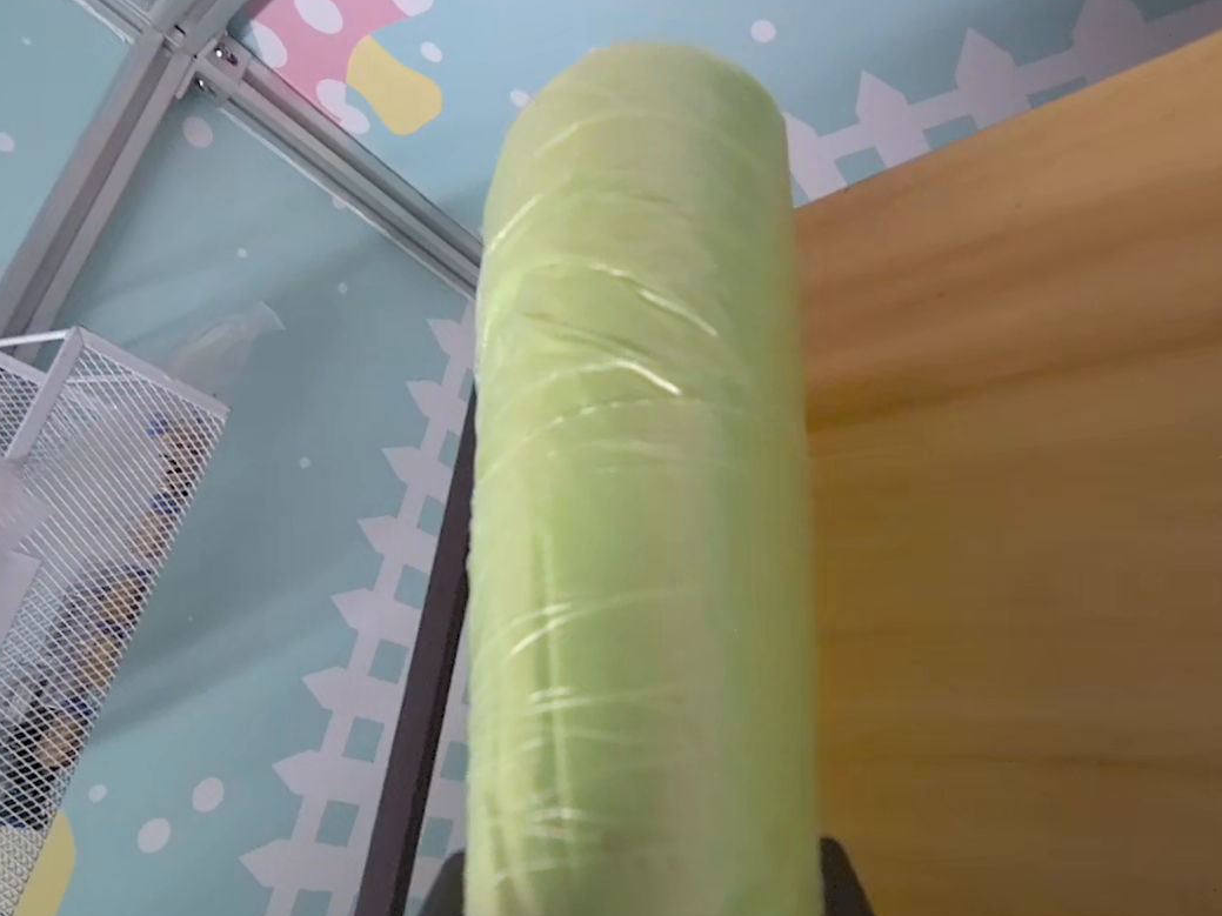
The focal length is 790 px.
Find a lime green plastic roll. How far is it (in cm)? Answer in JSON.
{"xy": [643, 862], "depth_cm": 7.3}
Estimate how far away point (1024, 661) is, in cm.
11.4
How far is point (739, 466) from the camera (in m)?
0.085
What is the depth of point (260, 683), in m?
0.581
